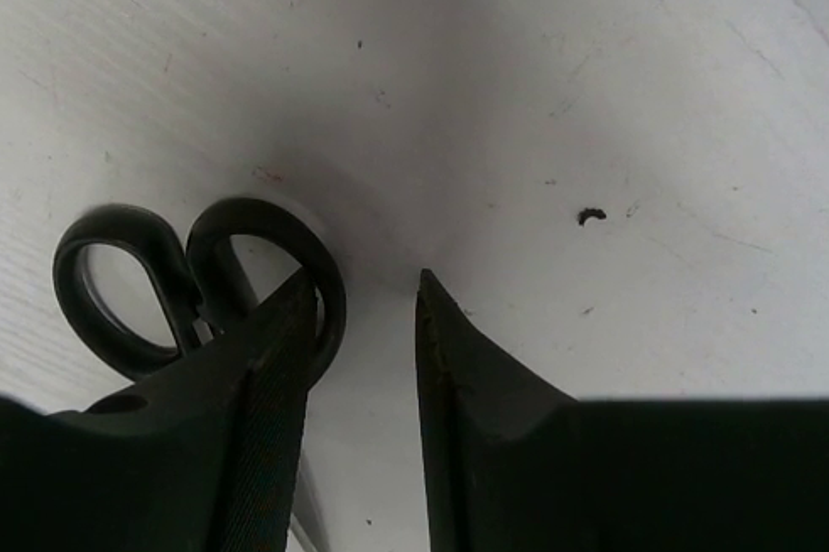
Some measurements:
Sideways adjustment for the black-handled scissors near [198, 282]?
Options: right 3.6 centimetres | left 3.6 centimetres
left 3.6 centimetres
